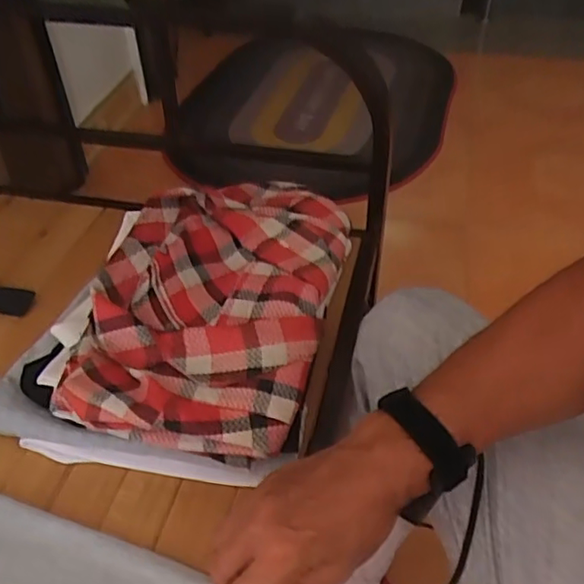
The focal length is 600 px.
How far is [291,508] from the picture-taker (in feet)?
1.242

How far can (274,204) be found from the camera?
0.683 metres

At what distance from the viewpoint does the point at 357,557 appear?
1.236ft

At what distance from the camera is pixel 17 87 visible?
123.1 centimetres

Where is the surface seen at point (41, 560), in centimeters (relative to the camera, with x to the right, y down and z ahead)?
(-19.4, 20.7, 46.1)

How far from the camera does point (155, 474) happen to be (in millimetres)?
513

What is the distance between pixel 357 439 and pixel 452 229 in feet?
3.662

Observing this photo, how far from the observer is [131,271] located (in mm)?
566

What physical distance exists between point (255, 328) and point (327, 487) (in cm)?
17.1

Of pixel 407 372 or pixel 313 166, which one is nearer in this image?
pixel 407 372

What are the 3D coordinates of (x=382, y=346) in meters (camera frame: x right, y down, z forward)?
(0.082, 0.049, 0.539)

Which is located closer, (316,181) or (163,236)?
(163,236)

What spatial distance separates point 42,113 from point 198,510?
1.107m

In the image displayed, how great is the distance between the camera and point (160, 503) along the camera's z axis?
0.493 metres

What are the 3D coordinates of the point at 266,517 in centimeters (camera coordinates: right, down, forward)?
(-1.6, 14.3, 37.7)

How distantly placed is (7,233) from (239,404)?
453 mm

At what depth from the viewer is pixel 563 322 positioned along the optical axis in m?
0.377

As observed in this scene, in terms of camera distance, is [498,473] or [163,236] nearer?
[498,473]

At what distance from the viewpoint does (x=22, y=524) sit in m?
0.482

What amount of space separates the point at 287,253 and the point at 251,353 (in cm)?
13.5

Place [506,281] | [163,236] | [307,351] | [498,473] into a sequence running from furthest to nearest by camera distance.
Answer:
[506,281], [163,236], [307,351], [498,473]

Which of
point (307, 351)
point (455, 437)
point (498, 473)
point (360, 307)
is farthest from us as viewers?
point (360, 307)

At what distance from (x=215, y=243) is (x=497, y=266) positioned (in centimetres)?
95.3
